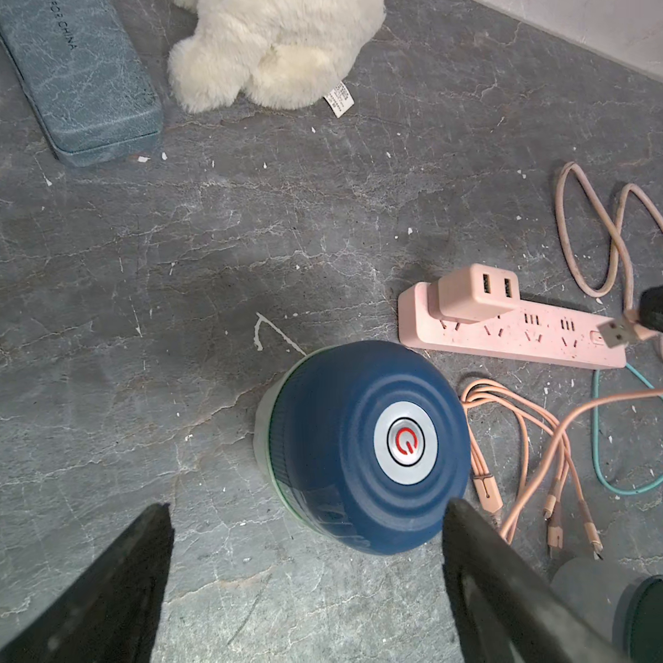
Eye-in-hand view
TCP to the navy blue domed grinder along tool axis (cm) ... 4.3
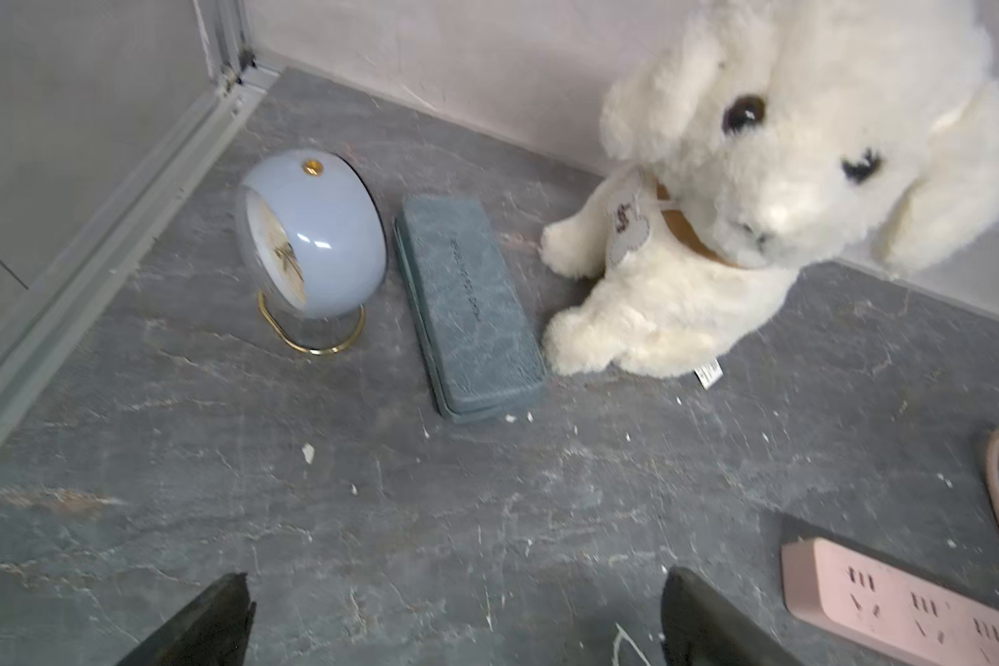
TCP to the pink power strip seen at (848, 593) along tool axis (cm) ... 10.2
